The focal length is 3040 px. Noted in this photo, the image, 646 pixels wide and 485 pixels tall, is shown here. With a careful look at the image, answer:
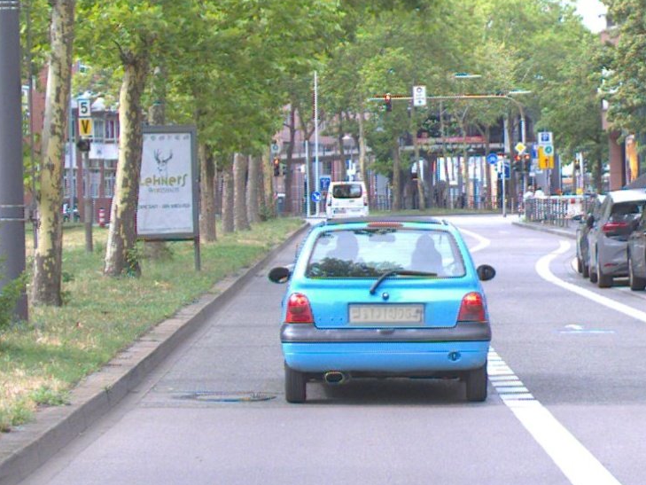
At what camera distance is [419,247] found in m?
22.2

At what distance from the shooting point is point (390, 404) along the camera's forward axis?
22.8 meters

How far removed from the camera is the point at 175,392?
24.2 meters

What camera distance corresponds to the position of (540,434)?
777 inches

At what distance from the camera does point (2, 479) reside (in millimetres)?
14797

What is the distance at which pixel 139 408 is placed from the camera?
2231 centimetres

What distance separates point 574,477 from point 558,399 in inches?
256

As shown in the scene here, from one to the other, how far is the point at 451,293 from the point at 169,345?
696 cm

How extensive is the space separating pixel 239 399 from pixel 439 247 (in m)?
2.27

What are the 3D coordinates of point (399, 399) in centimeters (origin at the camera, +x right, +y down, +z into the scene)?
(58, 119, 2326)

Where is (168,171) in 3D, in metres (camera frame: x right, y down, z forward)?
(-2.34, -1.07, 46.05)

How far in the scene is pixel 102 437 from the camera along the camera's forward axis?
63.8 ft

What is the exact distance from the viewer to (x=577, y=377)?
2542cm

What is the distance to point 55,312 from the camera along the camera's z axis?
30.8 m

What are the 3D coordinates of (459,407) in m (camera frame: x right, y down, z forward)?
(1.00, 1.20, 22.20)
